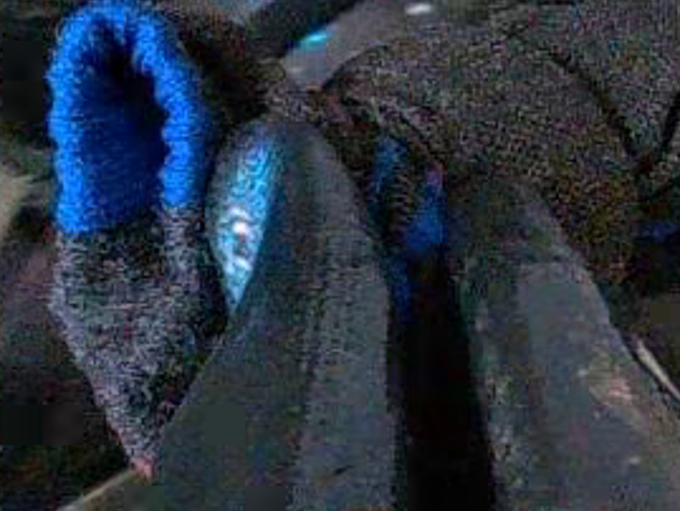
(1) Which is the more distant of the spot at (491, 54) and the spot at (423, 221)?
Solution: spot at (491, 54)
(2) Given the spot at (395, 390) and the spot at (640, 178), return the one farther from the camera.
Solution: spot at (640, 178)
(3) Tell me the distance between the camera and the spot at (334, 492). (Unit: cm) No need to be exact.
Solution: 6
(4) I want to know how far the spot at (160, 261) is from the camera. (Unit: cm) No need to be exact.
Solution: 11
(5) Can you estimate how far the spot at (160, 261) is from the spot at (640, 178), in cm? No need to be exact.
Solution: 6
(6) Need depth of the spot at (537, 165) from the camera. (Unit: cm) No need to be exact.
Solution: 11
